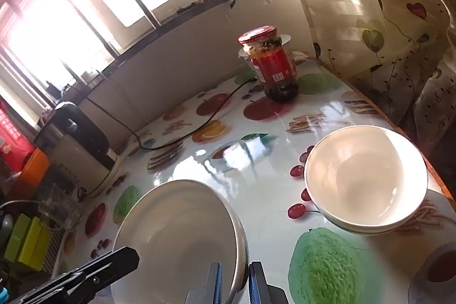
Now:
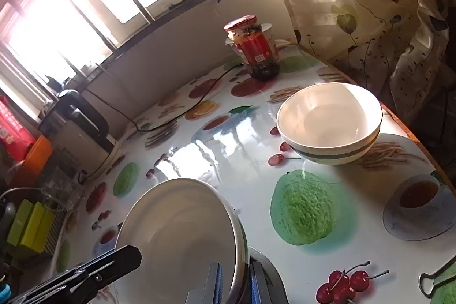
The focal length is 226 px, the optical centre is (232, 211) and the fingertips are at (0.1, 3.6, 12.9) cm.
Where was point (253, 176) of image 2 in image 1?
[270, 228]
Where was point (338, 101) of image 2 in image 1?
[374, 150]
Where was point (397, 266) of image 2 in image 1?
out of view
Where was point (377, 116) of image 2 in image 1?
[422, 183]
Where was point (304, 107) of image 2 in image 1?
[336, 156]
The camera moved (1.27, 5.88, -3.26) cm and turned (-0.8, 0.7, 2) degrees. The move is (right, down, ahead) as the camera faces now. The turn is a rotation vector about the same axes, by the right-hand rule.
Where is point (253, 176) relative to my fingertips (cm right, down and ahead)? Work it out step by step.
In image 1: (270, 228)
Lens distortion: small
With the camera's turn undone = (270, 228) rotated by (0.8, -0.7, -2) degrees = (268, 224)
Shift in y = 224 - 176 = 48 px
Pixels from centre = 224 - 211 = 13 px
Depth = (focal length * move down - pixels from centre * move ahead) / shift = (226 * 5.88 - 13 * (-3.26)) / 48 = (1328.88 - (-42.38)) / 48 = 1371.26 / 48 = 28.6 cm
Right of the camera = (x - centre x) * depth / focal length = (253 - 232) * 28.6 / 226 = 2.7 cm
Down from the camera = (y - centre y) * depth / focal length = (176 - 211) * 28.6 / 226 = -4.4 cm
Offset = (right, down, depth) - fingertips = (2.7, -4.4, 28.6) - (0.1, 3.6, 12.9) = (2.6, -8.0, 15.7) cm
Between the fingers? no
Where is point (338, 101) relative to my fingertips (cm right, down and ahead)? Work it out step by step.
In image 1: (374, 150)
Lens distortion: too large to triangulate
Estimated depth: about 21.4 cm
Right of the camera: about 12.1 cm
Down from the camera: about -12.5 cm
Offset = (right, down, depth) - fingertips = (12.1, -12.5, 21.4) - (0.1, 3.6, 12.9) = (12.0, -16.1, 8.5) cm
Between the fingers? no
